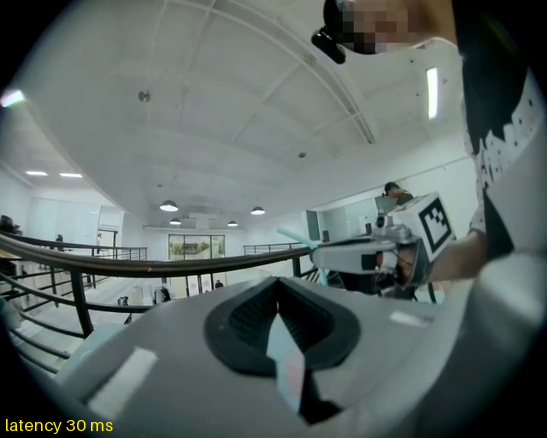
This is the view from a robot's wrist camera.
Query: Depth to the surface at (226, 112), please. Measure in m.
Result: around 2.24 m
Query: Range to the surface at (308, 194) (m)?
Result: around 4.49 m
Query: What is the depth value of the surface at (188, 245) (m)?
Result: around 5.87 m
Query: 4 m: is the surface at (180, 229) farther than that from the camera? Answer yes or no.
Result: yes
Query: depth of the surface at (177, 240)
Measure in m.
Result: around 5.73 m
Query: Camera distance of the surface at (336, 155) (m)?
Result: around 3.85 m
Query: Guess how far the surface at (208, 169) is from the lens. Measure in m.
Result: around 3.79 m
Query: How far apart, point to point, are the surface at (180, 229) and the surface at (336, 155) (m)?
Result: around 7.79 m
